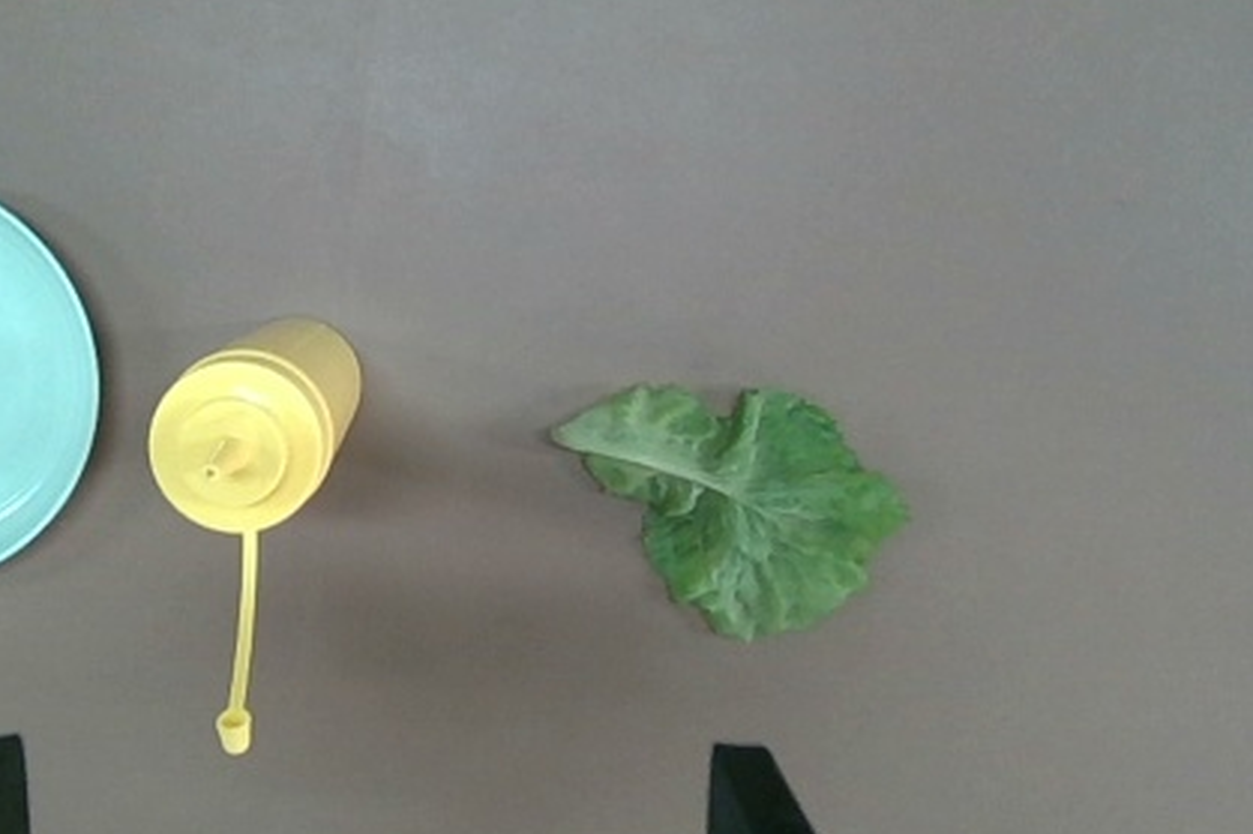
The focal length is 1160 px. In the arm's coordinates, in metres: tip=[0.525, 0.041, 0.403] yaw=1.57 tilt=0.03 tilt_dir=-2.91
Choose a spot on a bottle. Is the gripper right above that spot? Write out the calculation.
Bottle: at (256, 427)
Where the gripper would land: (433, 404)
Error right in the picture ≈ -0.058 m
Error up in the picture ≈ 0.014 m
Picture right, in the arm's axes = (cos(yaw), sin(yaw)) = (cos(1.57), sin(1.57)) = (0.001, 1.000)
Picture up, in the arm's axes = (-sin(yaw), cos(yaw)) = (-1.000, 0.001)
Move = error right × picture right + error up × picture up = -0.058 × (0.001, 1.000) + 0.014 × (-1.000, 0.001) = (-0.014, -0.058) m
Target = tip + move = (0.525, 0.041) + (-0.014, -0.058) = (0.511, -0.017) m
Distance to move = √((-0.014)² + (-0.058)²) = 0.060 m
Lined up (within 0.02 m)? 0.060 ≥ 0.02, so no
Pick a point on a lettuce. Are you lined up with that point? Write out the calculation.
Lettuce: at (753, 502)
Where the gripper would land: (433, 404)
Error right in the picture ≈ 0.152 m
Error up in the picture ≈ -0.048 m
Picture right, in the arm's axes = (cos(yaw), sin(yaw)) = (cos(1.57), sin(1.57)) = (0.001, 1.000)
Picture up, in the arm's axes = (-sin(yaw), cos(yaw)) = (-1.000, 0.001)
Move = error right × picture right + error up × picture up = 0.152 × (0.001, 1.000) + (-0.048) × (-1.000, 0.001) = (0.048, 0.152) m
Target = tip + move = (0.525, 0.041) + (0.048, 0.152) = (0.573, 0.193) m
Distance to move = √(0.048² + 0.152²) = 0.159 m
Lined up (within 0.02 m)? 0.159 ≥ 0.02, so no
